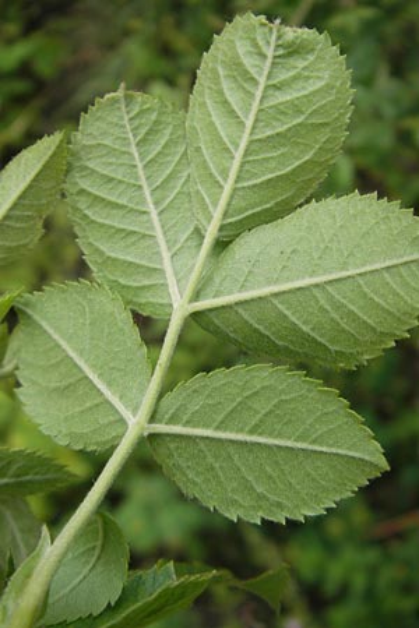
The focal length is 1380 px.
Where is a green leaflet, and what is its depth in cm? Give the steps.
Location: (261, 444)
Edge pixels: (147, 427), (384, 461)
Size in the image = √((384 - 147)² + (461 - 427)²) = 239 px
Real size ≈ 2.9 cm
Distance = focal length · real size / size in the image = 1380 · 2.9 / 239 = 16.7 cm
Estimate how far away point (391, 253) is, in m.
0.164
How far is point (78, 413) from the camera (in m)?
0.175
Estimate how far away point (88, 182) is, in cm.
17.9
